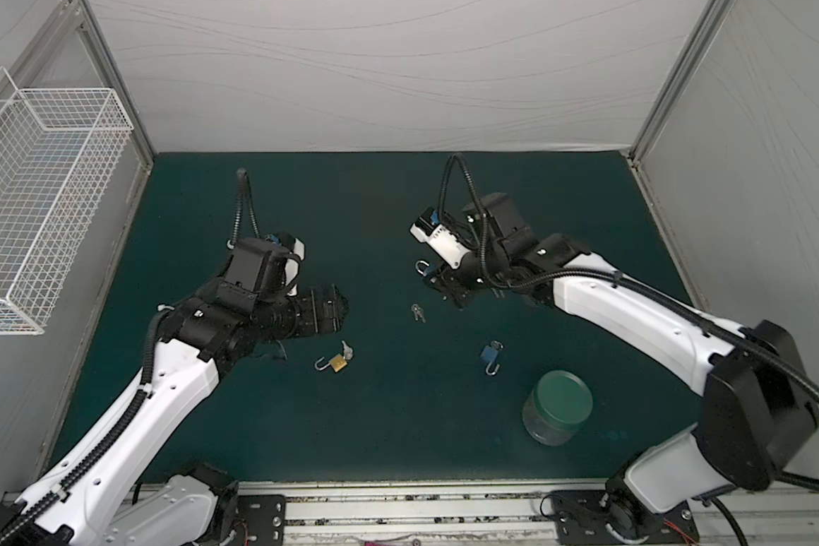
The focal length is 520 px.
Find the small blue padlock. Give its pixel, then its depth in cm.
(490, 352), 92.3 cm
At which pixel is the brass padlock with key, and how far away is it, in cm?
(338, 363), 90.1 cm
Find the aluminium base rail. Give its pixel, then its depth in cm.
(493, 517), 77.1 cm
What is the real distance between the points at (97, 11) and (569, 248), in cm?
93.3
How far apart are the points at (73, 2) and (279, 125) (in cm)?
45.5
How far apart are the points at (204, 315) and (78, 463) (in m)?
0.170
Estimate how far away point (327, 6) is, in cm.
97.4
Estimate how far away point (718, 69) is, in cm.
100.5
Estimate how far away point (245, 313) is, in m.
0.592
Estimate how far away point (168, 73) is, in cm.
110.0
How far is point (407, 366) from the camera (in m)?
0.906
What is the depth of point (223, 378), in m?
0.551
